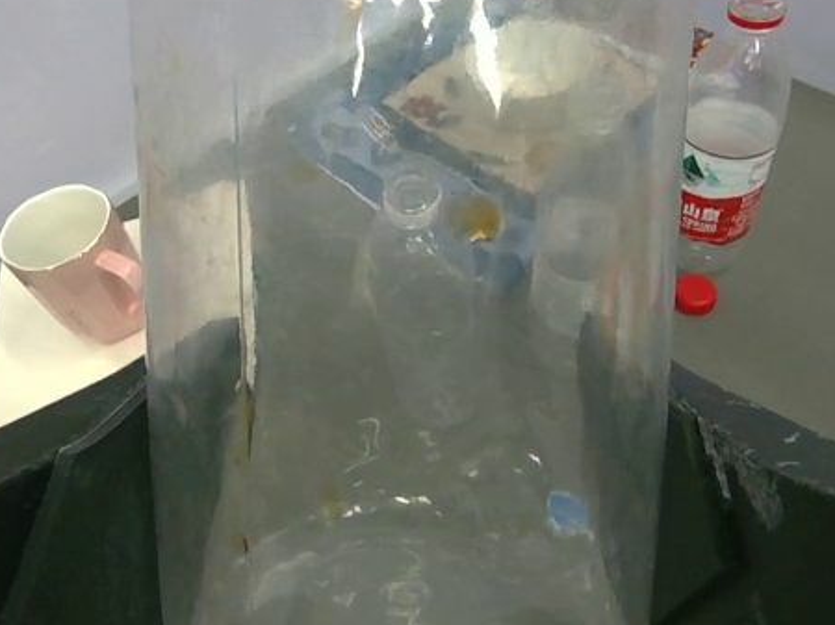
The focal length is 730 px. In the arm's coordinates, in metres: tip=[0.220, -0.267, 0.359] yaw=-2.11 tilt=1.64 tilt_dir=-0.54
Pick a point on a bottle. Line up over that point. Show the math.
Bottle: at (739, 89)
Spot straight below the gripper: below the image
Offset right in the image: about 0.182 m
Offset up in the image: about 0.290 m
Image right, in the arm's axes = (cos(yaw), sin(yaw)) = (cos(-2.11), sin(-2.11)) = (-0.513, -0.858)
Image up, in the arm's axes = (-sin(yaw), cos(yaw)) = (0.858, -0.513)
Move = offset right * image right + offset up * image up = 0.182 * (-0.513, -0.858) + 0.290 * (0.858, -0.513) = (0.155, -0.305) m
New position = tip + move = (0.220, -0.267) + (0.155, -0.305) = (0.375, -0.572) m
Length of the move = sqrt(0.155^2 + (-0.305)^2) = 0.342 m
Lined up before moving (within 0.02 m)? 0.342 >= 0.02, so no
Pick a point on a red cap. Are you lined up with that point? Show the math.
Red cap: at (694, 286)
Spot straight below the gripper: below the image
Offset right in the image: about 0.173 m
Offset up in the image: about 0.266 m
Image right, in the arm's axes = (cos(yaw), sin(yaw)) = (cos(-2.11), sin(-2.11)) = (-0.513, -0.858)
Image up, in the arm's axes = (-sin(yaw), cos(yaw)) = (0.858, -0.513)
Move = offset right * image right + offset up * image up = 0.173 * (-0.513, -0.858) + 0.266 * (0.858, -0.513) = (0.139, -0.285) m
New position = tip + move = (0.220, -0.267) + (0.139, -0.285) = (0.359, -0.552) m
Length of the move = sqrt(0.139^2 + (-0.285)^2) = 0.317 m
Lined up (within 0.02 m)? 0.317 >= 0.02, so no
